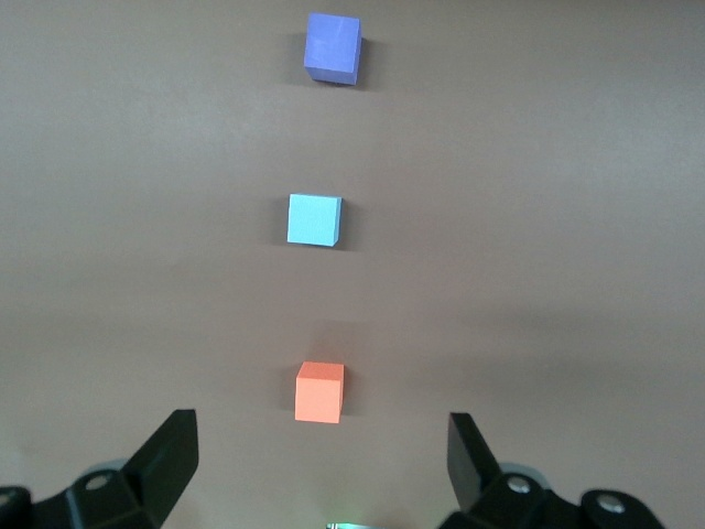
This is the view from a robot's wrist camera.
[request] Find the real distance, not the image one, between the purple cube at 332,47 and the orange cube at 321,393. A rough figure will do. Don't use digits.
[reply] Forty-four centimetres.
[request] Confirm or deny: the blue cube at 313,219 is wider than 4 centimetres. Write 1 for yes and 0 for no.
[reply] 1
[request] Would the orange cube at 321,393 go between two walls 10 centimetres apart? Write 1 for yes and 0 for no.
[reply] 1
